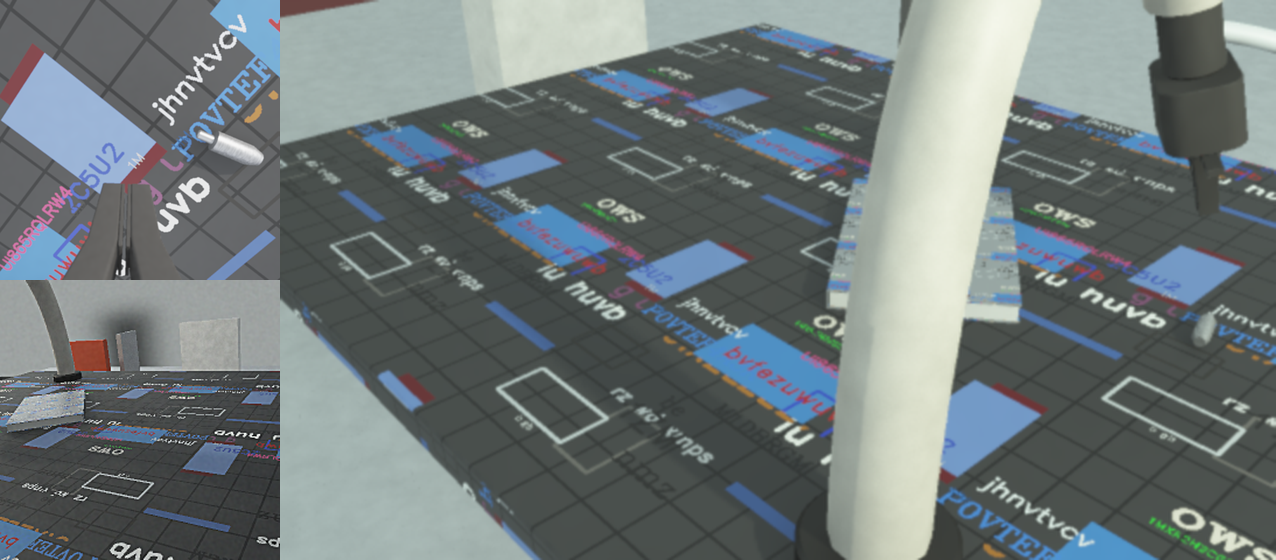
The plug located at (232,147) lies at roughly 150 mm from the camera.
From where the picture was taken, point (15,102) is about 158 mm away.
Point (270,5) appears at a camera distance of 141 mm.
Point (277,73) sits 151 mm from the camera.
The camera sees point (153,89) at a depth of 154 mm.
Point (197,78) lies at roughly 152 mm from the camera.
